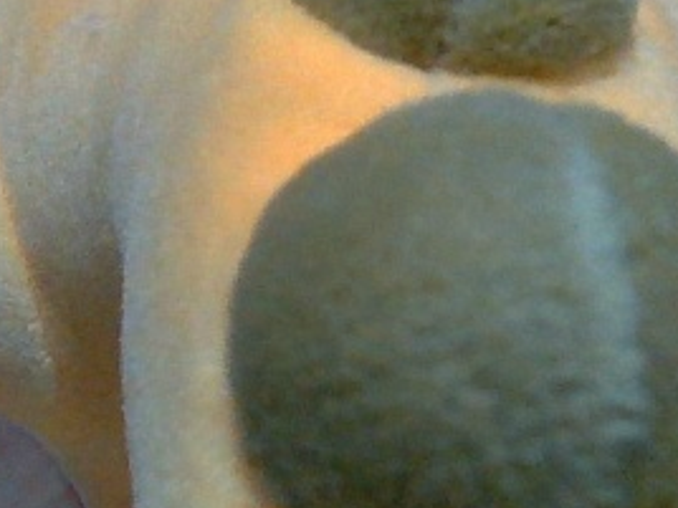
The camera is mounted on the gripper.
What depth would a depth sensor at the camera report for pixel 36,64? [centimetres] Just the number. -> 10.5
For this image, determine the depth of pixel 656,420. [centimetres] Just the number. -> 4.9
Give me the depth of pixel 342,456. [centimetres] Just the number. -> 5.0
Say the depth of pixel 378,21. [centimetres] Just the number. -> 6.1
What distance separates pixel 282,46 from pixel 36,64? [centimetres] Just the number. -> 5.0
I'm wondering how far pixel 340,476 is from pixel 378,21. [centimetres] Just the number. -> 2.7
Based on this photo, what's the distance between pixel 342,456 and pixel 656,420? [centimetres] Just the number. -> 1.5
